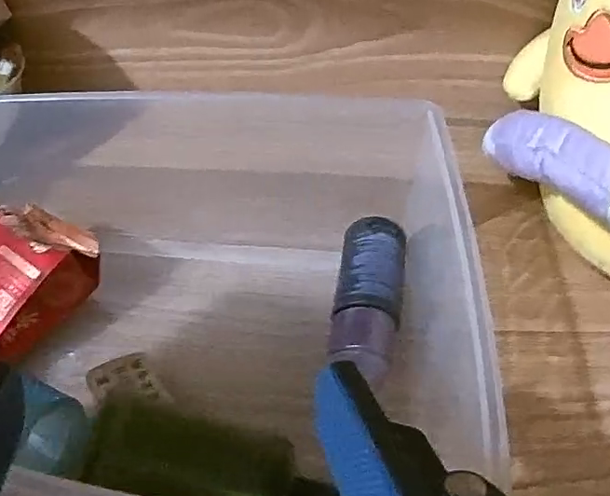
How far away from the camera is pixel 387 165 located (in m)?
0.23

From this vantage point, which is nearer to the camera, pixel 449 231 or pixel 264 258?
pixel 449 231

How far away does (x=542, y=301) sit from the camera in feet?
0.79

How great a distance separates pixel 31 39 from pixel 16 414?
294mm

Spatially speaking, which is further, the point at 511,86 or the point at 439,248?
the point at 511,86

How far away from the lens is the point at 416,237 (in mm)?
218

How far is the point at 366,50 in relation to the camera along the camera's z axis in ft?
1.03

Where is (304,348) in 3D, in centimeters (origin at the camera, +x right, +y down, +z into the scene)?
(0.0, 3.8, 21.8)

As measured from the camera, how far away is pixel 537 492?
0.18 metres

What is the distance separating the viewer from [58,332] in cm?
21.6

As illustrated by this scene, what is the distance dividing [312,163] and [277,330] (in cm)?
6.7

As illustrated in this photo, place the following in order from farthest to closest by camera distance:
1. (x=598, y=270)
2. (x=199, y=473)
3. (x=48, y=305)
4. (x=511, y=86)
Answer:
(x=511, y=86)
(x=598, y=270)
(x=48, y=305)
(x=199, y=473)

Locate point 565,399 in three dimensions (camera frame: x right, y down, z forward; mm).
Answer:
(104, 58, 203)

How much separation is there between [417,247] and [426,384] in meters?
0.06

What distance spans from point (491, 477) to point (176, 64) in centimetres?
29.1

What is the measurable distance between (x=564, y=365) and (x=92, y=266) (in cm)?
19.6

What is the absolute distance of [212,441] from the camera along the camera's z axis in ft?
0.48

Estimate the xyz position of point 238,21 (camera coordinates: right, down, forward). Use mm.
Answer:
(-33, -127, 306)

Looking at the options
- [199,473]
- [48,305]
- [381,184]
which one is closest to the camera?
[199,473]

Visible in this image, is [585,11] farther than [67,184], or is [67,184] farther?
[67,184]

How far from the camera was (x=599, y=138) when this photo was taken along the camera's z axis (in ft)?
0.62

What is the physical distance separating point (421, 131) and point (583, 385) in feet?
0.39

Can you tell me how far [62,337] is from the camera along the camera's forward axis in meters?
0.21
